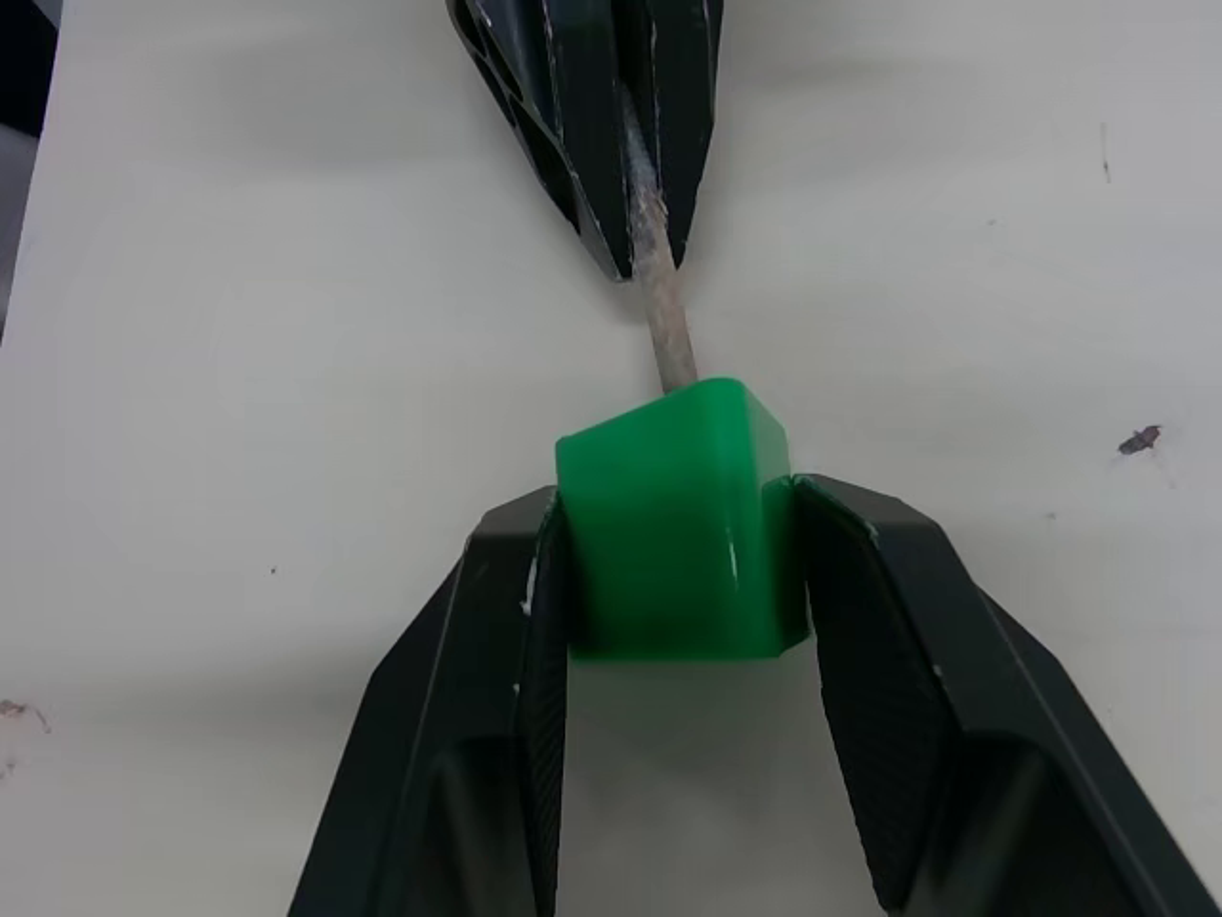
Input: the green block at (676,516) broader than 1.1 centimeters
Output: yep
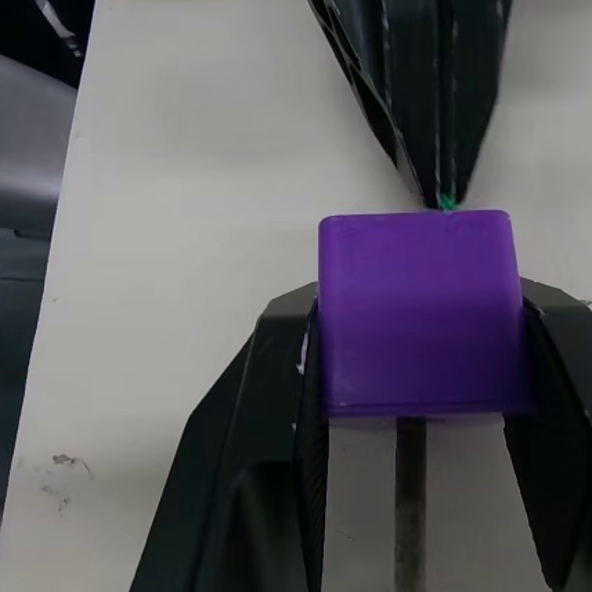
Input: the small purple plastic cube at (418,313) broader than 1.2 centimeters
Output: yep
